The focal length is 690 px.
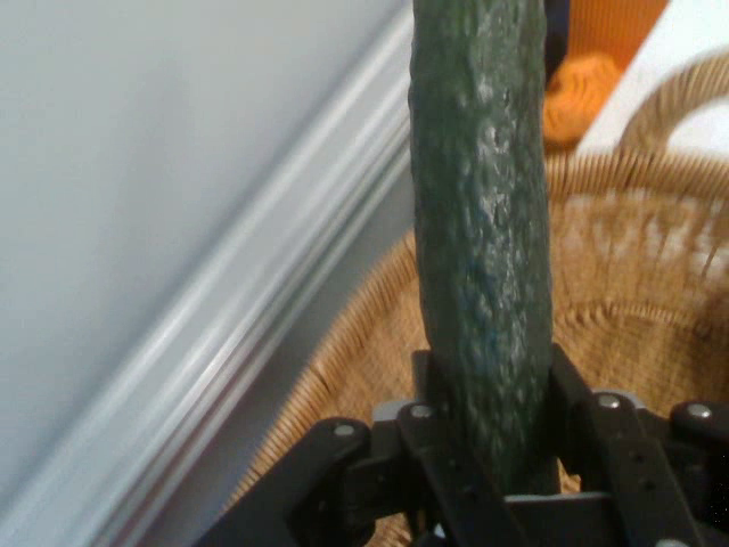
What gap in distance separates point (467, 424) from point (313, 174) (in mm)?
327

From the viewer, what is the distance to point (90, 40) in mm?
368

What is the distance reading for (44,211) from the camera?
1.246 ft

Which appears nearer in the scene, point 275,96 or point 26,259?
point 26,259

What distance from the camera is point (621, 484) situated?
10.5 cm

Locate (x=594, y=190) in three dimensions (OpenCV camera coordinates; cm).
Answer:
(10.6, -3.8, 32.1)

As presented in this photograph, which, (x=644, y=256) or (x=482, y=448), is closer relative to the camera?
(x=482, y=448)

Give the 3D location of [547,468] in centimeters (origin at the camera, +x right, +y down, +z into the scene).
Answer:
(4.1, 4.5, 15.7)

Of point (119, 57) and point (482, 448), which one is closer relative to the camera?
point (482, 448)

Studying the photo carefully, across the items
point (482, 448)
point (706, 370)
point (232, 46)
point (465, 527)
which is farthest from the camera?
point (232, 46)

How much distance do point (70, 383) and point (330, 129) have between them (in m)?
0.231

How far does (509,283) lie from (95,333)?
329mm

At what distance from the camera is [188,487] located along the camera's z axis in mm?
417

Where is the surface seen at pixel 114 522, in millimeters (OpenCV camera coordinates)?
(-136, 136, 378)

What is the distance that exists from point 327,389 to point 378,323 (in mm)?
38

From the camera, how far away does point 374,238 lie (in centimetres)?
48.8

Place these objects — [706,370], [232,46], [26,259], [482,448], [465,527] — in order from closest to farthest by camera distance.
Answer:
1. [465,527]
2. [482,448]
3. [706,370]
4. [26,259]
5. [232,46]

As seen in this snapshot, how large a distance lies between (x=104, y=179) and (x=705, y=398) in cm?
33.5

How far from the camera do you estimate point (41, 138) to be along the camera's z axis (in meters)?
0.366

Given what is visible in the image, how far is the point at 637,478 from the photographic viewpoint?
0.347ft

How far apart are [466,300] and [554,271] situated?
21.0 cm

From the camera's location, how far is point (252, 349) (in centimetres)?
42.5

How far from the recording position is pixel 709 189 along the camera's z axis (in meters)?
0.307
